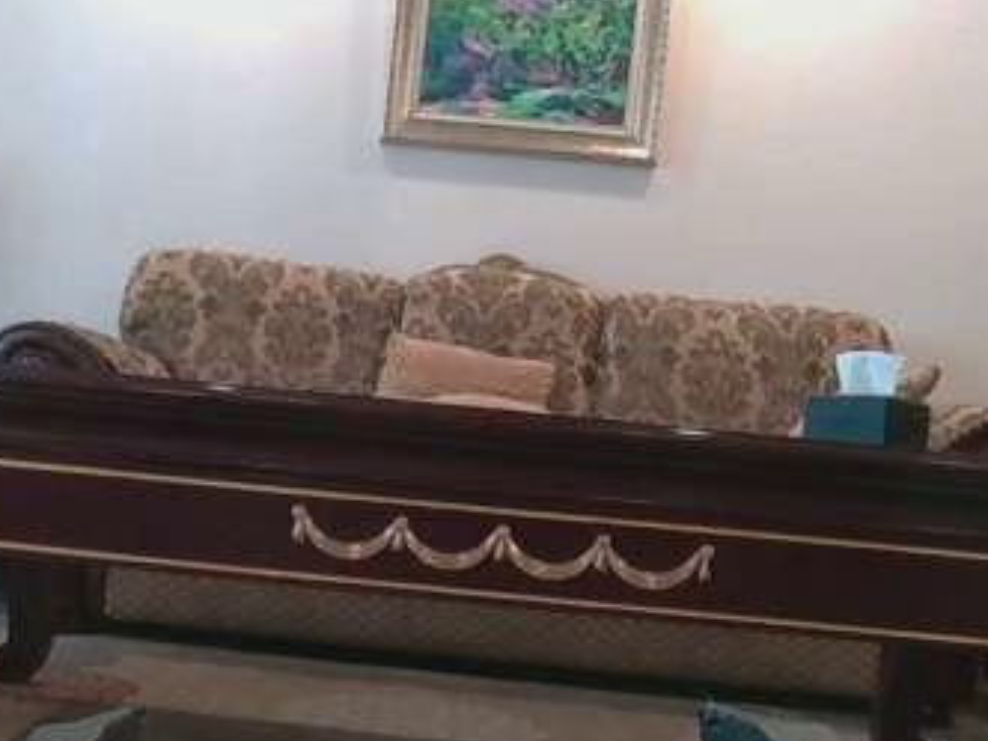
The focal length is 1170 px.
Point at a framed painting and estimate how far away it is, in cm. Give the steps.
Position in the image: (534, 28)
Edge pixels: (397, 28), (664, 53)
Size in the image = sqrt((664 - 397)^2 + (53 - 28)^2) = 268 px
True size: about 77.8 cm
Distance from the camera = focal length * true size / size in the image = 1170 * 77.8 / 268 = 339.6 cm
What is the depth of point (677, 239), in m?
3.37
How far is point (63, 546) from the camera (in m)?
1.28
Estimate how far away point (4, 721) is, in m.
1.72
